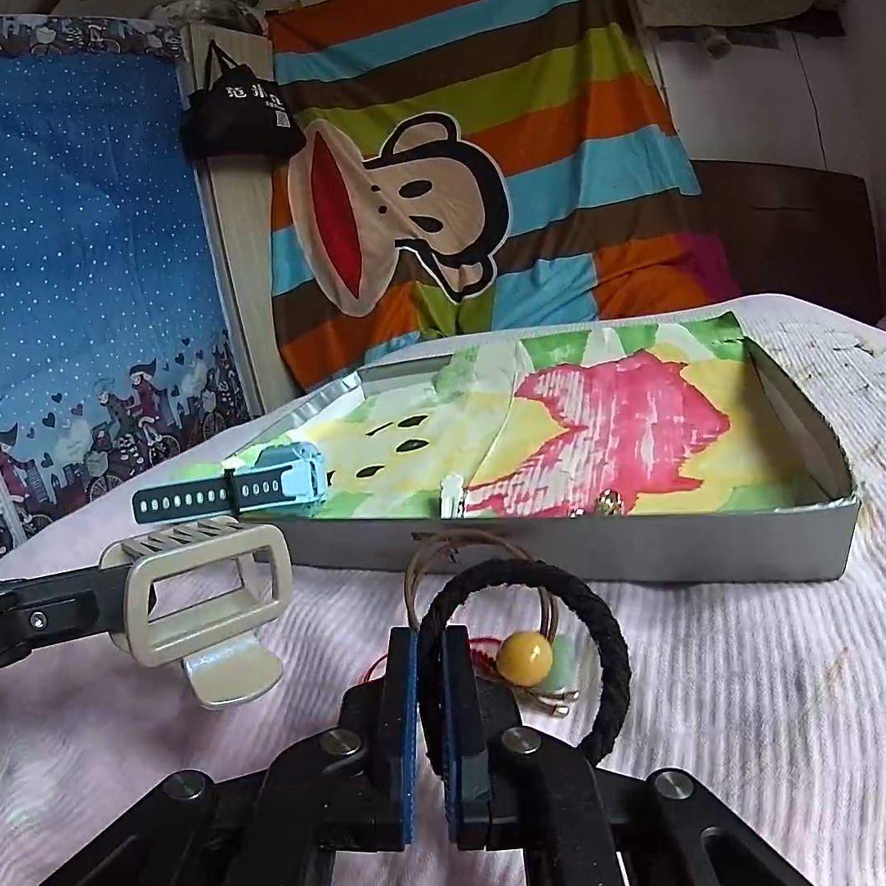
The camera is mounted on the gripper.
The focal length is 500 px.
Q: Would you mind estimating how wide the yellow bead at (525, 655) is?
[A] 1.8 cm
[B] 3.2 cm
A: [A] 1.8 cm
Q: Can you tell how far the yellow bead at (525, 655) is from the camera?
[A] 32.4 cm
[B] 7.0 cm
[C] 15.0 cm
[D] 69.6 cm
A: [C] 15.0 cm
